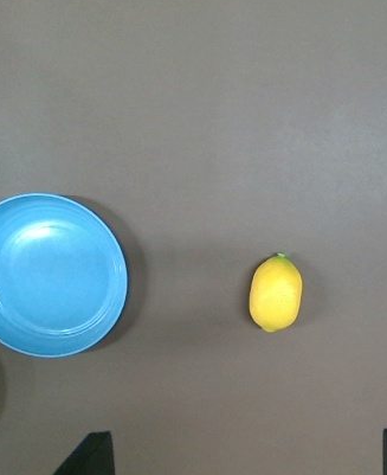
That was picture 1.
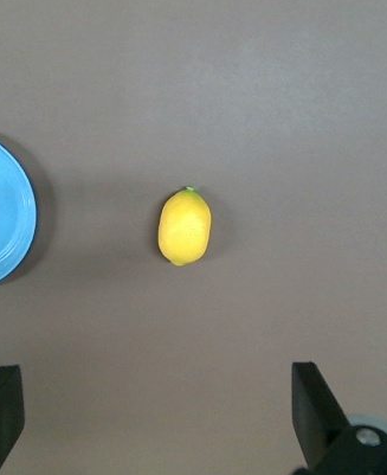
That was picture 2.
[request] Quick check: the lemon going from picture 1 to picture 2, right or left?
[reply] left
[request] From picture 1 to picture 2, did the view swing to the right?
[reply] yes
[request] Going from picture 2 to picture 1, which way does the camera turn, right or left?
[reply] left
